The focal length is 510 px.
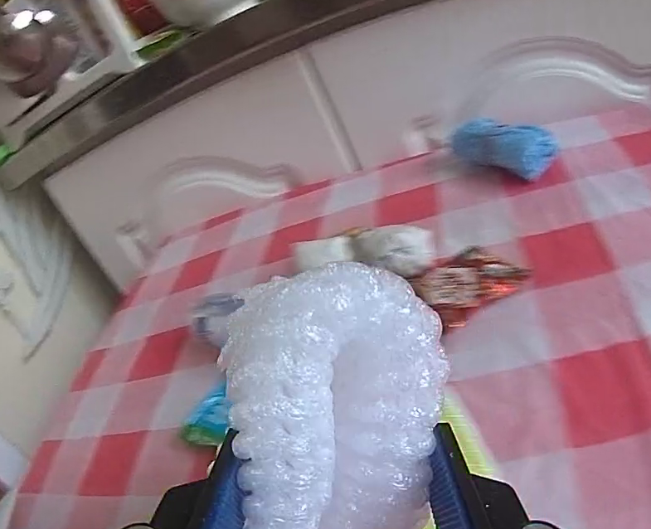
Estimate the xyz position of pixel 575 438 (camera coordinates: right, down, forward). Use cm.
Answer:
(11.7, 7.9, 20.7)

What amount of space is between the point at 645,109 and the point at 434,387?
0.44 m

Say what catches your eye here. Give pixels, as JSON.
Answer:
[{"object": "white foam fruit net", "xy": [335, 434]}]

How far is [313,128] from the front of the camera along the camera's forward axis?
51.8 cm

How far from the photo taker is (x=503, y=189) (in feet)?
1.28

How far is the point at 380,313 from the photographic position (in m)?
0.12

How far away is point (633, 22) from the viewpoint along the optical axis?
0.38 metres

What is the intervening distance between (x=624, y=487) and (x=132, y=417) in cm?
34.2

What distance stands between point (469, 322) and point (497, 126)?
0.20 meters

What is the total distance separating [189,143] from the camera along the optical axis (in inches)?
21.68

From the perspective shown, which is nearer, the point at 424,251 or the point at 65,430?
the point at 424,251

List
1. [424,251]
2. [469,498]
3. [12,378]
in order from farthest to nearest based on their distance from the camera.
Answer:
[12,378], [424,251], [469,498]

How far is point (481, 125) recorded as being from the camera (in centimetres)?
41.3

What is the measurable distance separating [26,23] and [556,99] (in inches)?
21.46

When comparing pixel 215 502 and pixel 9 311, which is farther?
pixel 9 311

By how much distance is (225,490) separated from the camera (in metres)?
0.09

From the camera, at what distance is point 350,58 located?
46.4cm

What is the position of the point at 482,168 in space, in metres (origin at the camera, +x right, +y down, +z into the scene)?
(0.137, -0.086, 0.430)
